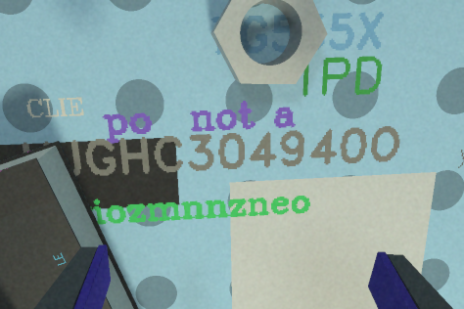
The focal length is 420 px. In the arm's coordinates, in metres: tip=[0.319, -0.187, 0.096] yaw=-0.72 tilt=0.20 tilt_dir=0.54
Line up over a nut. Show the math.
Nut: pixel (292, 56)
Spot straight below the gripper: (216, 170)
Gap right in the picture ≈ 0.027 m
Gap up in the picture ≈ 0.053 m
Picture right, in the arm's axes = (cos(yaw), sin(yaw)) = (cos(-0.72), sin(-0.72)) = (0.752, -0.659)
Picture up, in the arm's axes = (-sin(yaw), cos(yaw)) = (0.659, 0.752)
Move = gap right * picture right + gap up * picture up = 0.027 * (0.752, -0.659) + 0.053 * (0.659, 0.752) = (0.055, 0.022) m
Target = tip + move = (0.319, -0.187) + (0.055, 0.022) = (0.374, -0.165) m
Length of the move = sqrt(0.055^2 + 0.022^2) = 0.059 m
Lined up before moving (within 0.02 m)? 0.059 >= 0.02, so no
